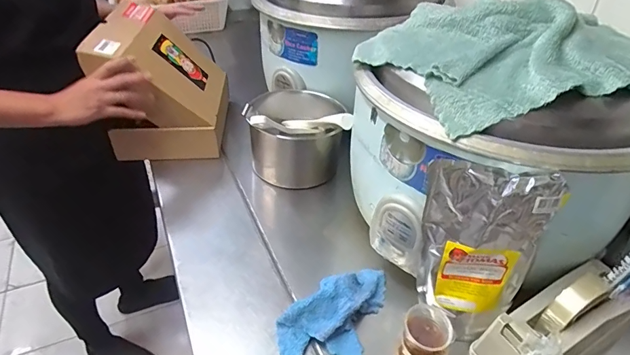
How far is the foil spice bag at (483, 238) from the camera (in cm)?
48.5
